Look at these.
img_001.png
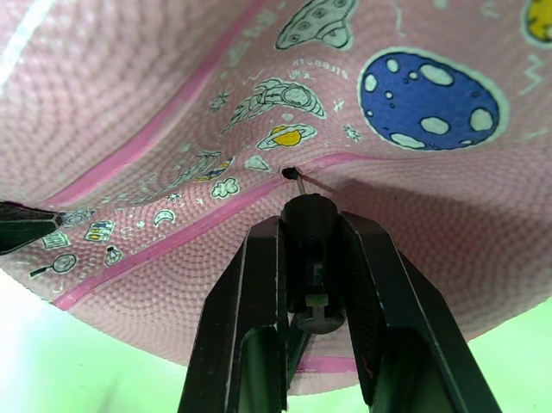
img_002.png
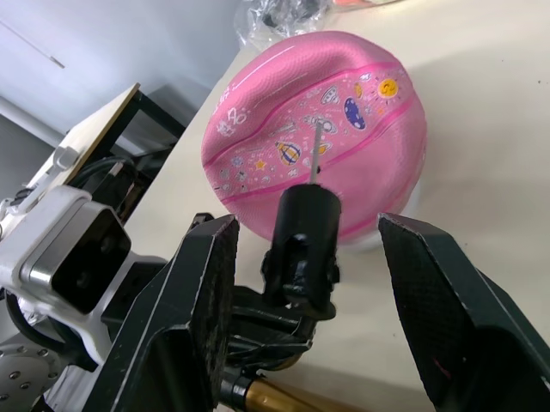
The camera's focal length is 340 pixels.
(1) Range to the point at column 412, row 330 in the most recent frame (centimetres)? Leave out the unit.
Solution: 8.1
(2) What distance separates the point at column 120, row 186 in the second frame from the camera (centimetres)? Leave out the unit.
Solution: 18.1
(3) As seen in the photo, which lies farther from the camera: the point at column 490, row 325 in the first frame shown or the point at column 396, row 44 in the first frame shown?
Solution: point at column 490, row 325 in the first frame shown
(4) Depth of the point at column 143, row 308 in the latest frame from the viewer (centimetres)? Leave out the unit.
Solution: 6.3
